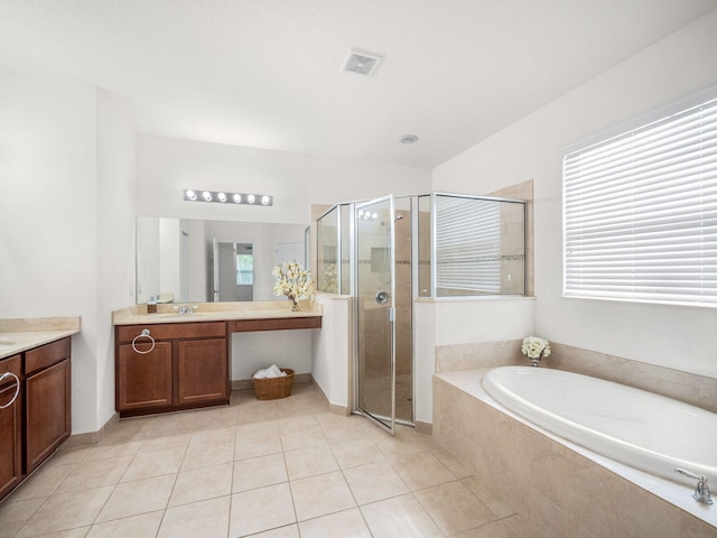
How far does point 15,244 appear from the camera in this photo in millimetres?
2217

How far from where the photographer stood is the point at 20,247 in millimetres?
2225

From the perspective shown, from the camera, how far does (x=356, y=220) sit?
2873 millimetres

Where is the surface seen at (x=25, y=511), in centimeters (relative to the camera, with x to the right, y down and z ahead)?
(-176, 128, 169)

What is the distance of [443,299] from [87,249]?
2.68m

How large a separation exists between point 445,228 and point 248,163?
225cm

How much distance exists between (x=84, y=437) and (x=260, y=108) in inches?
112

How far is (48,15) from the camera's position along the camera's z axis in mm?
1726

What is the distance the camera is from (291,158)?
365 centimetres

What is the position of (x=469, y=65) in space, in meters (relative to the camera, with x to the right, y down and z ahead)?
(0.74, -1.35, 2.13)

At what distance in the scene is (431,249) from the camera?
8.82 ft

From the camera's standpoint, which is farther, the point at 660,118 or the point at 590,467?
the point at 660,118

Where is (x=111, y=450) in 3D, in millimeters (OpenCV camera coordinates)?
(-1756, 1286, 2279)

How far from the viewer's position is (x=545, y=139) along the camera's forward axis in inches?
104

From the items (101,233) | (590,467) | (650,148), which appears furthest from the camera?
(101,233)

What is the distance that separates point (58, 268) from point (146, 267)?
901mm

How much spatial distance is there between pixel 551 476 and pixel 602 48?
8.04 feet

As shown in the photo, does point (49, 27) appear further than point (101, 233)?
No

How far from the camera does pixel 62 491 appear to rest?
1846 mm

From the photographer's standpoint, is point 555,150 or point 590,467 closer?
point 590,467

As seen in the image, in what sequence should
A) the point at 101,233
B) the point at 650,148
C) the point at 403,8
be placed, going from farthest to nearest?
the point at 101,233
the point at 650,148
the point at 403,8

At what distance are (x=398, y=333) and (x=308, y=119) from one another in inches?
81.8

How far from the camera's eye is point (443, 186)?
4.02 metres
